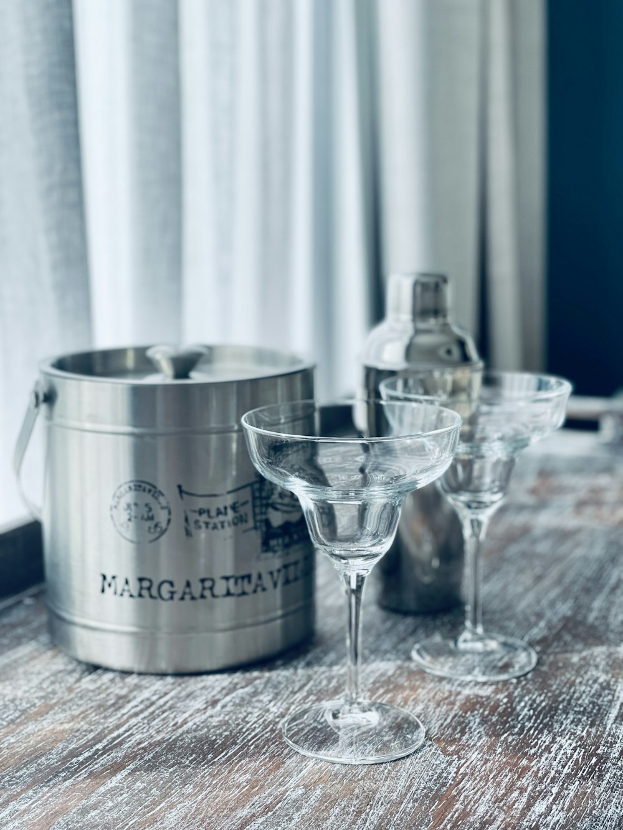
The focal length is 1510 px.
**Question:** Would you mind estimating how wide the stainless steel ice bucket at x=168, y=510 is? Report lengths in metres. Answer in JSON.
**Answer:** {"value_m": 0.149}

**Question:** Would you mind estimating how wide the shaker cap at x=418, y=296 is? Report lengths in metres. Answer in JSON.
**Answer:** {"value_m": 0.041}

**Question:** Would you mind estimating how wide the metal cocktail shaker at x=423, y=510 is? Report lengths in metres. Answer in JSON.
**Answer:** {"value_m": 0.077}

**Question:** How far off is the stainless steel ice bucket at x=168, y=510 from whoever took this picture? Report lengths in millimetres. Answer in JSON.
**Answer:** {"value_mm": 889}

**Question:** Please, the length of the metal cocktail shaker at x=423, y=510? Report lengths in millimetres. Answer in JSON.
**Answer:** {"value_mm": 229}

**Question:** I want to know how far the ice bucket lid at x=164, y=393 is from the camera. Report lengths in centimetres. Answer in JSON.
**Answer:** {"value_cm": 88.2}

